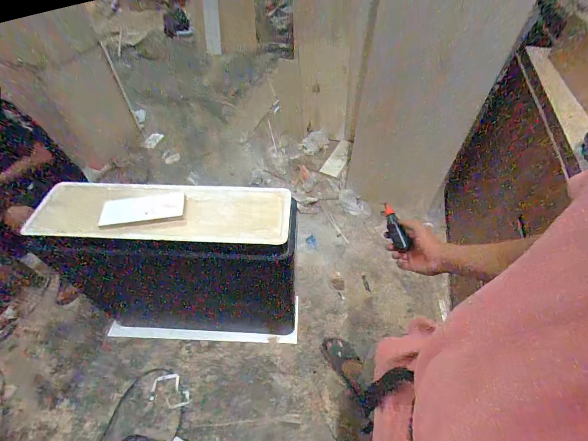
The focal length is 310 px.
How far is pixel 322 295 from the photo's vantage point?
1.47m

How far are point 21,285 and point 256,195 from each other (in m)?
1.25

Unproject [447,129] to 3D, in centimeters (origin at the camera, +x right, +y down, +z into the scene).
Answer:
(59.8, -35.4, 118.9)

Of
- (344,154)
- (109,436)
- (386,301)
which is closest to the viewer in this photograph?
(109,436)

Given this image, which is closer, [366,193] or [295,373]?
[295,373]

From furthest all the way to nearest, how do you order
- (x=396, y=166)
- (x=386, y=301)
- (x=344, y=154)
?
1. (x=344, y=154)
2. (x=396, y=166)
3. (x=386, y=301)

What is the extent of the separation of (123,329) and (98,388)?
0.23m

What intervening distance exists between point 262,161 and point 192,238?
1.46m

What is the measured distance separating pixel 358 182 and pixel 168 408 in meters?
1.41

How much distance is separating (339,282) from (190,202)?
34.73 inches

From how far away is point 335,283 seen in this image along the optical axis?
1513mm

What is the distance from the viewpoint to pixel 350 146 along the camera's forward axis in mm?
2022

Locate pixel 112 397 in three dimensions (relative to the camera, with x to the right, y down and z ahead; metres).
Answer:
(-0.713, 0.697, 1.213)

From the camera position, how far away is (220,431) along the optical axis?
112.4 centimetres

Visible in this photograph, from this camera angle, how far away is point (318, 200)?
181.2 centimetres

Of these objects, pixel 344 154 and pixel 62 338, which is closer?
pixel 62 338

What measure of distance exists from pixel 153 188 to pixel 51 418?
39.14 inches

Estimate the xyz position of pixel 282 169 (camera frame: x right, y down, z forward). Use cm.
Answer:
(-8.1, -36.1, 215.8)

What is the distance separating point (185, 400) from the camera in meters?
1.19

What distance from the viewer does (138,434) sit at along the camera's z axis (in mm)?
1110

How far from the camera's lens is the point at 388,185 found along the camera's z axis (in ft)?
5.76

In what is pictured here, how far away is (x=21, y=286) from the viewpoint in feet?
4.53
